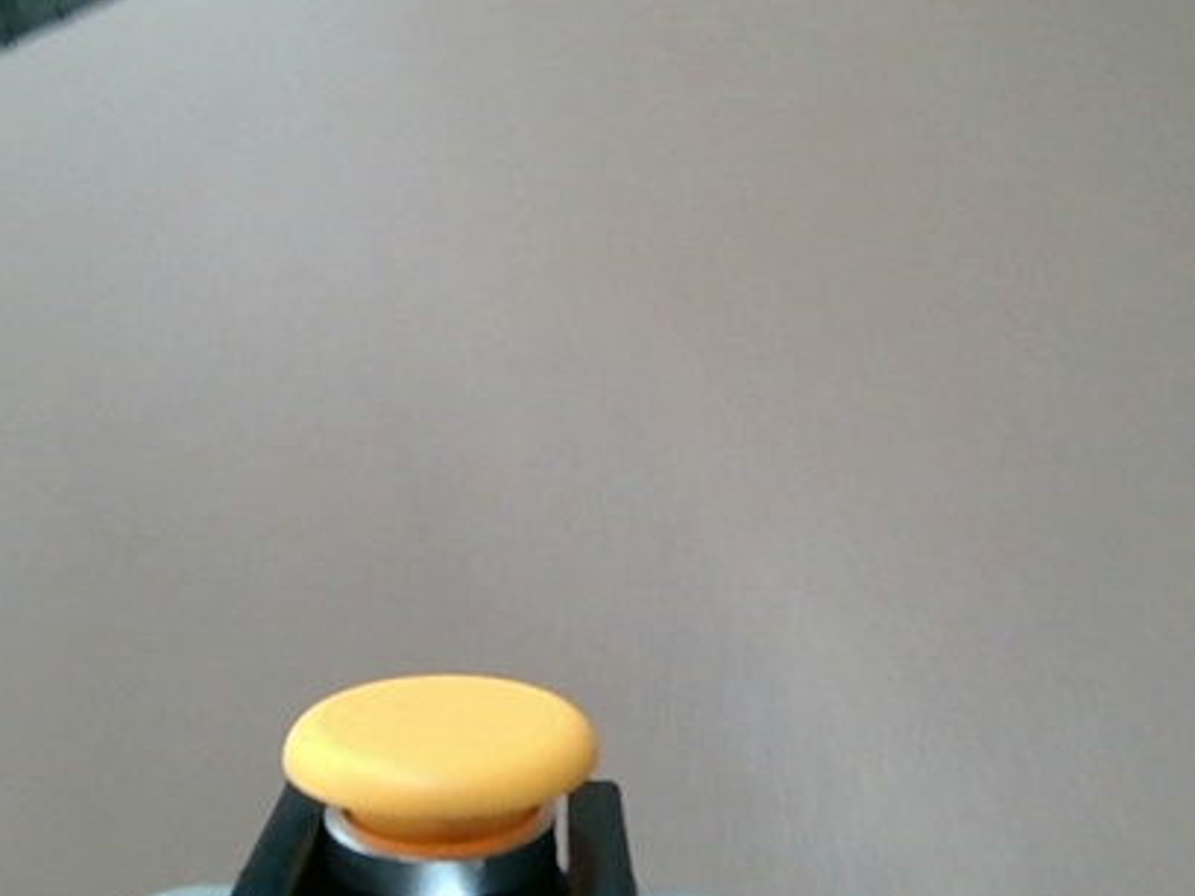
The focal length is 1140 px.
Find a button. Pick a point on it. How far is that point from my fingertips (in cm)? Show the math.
Where the fingertips would meet: at (450, 886), depth ≈ 16.4 cm
Button: at (443, 765), depth ≈ 12.9 cm
Ahead = object depth - fingertip depth = 12.9 - 16.4 = -3.5 cm
Right of the fingertips ≈ 0.1 cm
Down from the fingertips ≈ -2.7 cm
Straight-line distance = √(ahead² + right² + down²) = √((-3.5)² + 0.1² + (-2.7)²) = 4.4 cm
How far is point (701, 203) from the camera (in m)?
0.40
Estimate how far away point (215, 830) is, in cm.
30.2
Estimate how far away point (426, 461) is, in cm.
36.3
